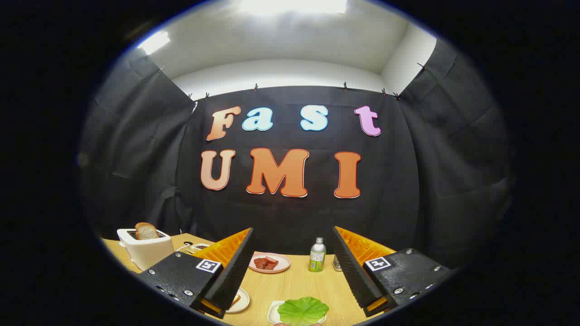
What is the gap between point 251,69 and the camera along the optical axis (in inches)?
59.19

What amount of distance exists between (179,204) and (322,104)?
139.6 cm

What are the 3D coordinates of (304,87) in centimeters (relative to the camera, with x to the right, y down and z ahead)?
(8.7, -73.9, 101.5)

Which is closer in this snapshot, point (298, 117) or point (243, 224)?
point (243, 224)

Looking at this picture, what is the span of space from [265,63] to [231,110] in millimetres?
1283

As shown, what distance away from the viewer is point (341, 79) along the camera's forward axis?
4.633ft

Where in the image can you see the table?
(299, 283)

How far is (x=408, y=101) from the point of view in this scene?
0.831 metres

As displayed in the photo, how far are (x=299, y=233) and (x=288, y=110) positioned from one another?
915 millimetres

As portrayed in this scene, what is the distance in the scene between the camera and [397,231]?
685 millimetres

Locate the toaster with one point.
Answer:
(146, 251)

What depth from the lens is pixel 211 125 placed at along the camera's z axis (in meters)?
1.039

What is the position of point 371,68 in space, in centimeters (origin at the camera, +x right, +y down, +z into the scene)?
(122.0, -181.8, 155.7)

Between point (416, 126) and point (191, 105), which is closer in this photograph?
point (416, 126)

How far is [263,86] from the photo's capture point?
3.856 ft

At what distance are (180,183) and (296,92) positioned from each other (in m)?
1.243

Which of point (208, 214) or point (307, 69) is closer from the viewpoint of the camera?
point (208, 214)

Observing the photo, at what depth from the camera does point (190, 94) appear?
3.786 ft

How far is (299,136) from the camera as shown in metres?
0.904

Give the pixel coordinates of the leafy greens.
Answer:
(302,310)
